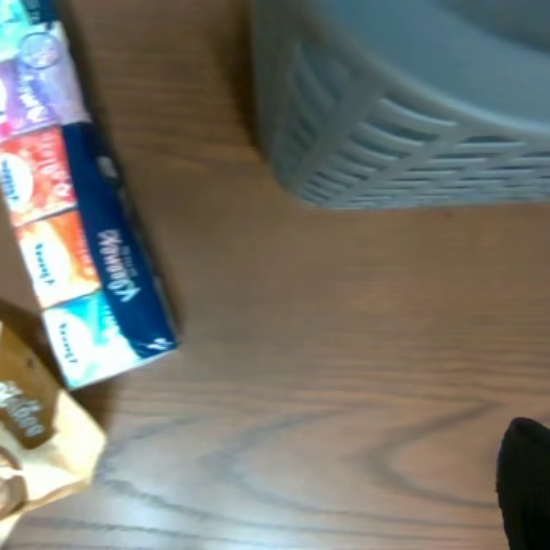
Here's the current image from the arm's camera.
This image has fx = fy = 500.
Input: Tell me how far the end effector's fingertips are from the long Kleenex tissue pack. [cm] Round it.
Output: 22
